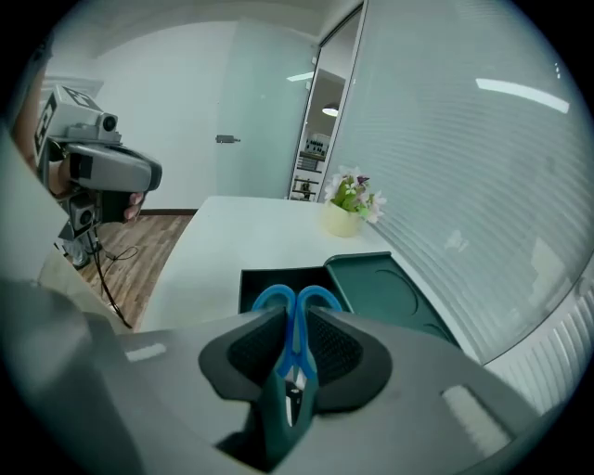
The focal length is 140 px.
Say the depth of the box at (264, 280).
The z-distance from the camera to the box at (264, 280) is 18.8 cm.
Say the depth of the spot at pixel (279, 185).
The z-distance from the camera to the spot at pixel (279, 185) is 178.0 cm.
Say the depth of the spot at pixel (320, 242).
The z-distance from the camera to the spot at pixel (320, 242) is 37.5 cm.
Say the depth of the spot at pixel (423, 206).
The z-distance from the camera to the spot at pixel (423, 206) is 34.1 cm.
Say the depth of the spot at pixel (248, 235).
The z-distance from the camera to the spot at pixel (248, 235) is 33.8 cm.
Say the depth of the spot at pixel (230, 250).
The z-distance from the camera to the spot at pixel (230, 250) is 28.5 cm.
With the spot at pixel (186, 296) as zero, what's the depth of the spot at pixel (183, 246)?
Subtracting the depth of the spot at pixel (186, 296) from that of the spot at pixel (183, 246) gives 7.7 cm.
